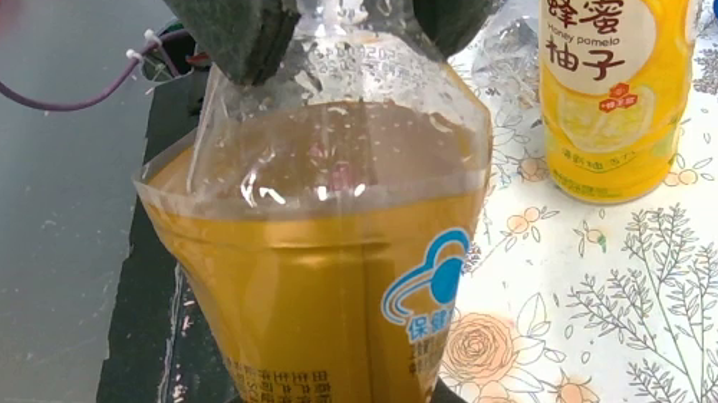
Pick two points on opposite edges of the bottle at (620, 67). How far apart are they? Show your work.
Real size ≈ 6.0 cm
Edges: (542, 65), (690, 69)
Apparent size = √((690 − 542)² + (69 − 65)²) = 148 px
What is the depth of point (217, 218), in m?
0.071
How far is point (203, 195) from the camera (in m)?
0.073
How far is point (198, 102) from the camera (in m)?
0.480
